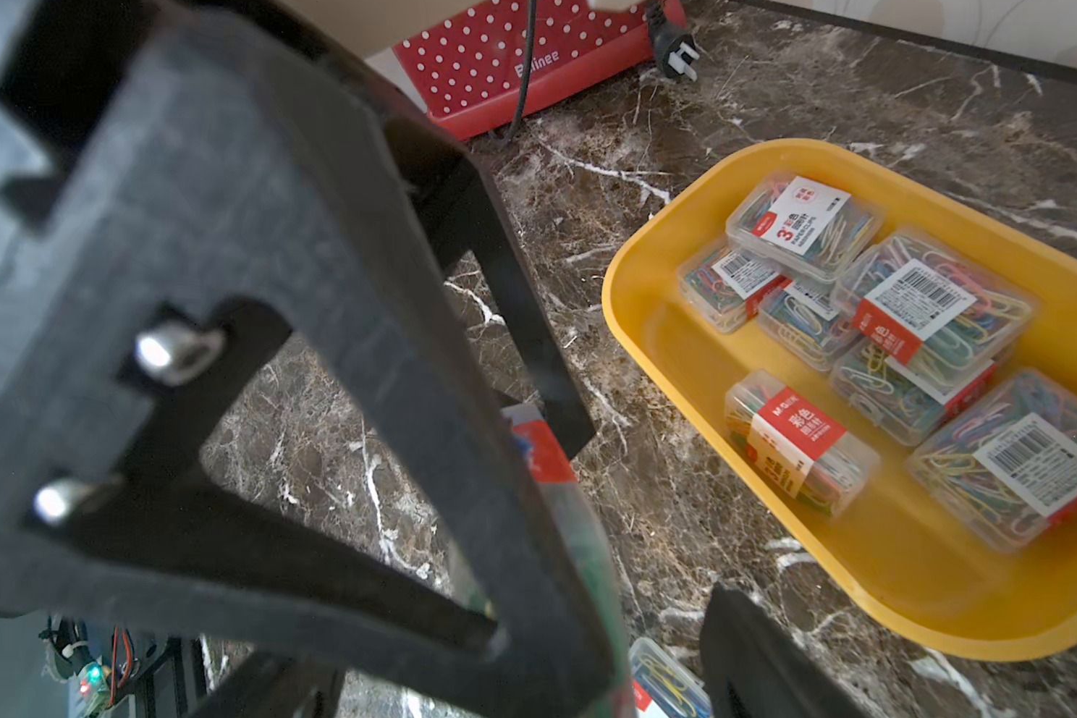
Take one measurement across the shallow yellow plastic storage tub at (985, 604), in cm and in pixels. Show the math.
True span ≈ 17.2 cm
Edge pixels: (829, 573), (999, 224)
Span in the image = √((999 - 829)² + (573 - 224)²) = 388 px
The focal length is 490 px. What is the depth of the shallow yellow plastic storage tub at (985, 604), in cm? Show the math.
Distance from the camera = focal length × true span / span in the image = 490 × 17.2 / 388 = 21.7 cm
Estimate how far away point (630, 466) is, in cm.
31.1
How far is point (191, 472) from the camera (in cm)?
6.5
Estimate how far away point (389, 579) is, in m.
0.066
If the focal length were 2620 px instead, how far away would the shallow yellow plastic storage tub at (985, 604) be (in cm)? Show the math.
Distance from the camera = focal length × true span / span in the image = 2620 × 17.2 / 388 = 116.1 cm
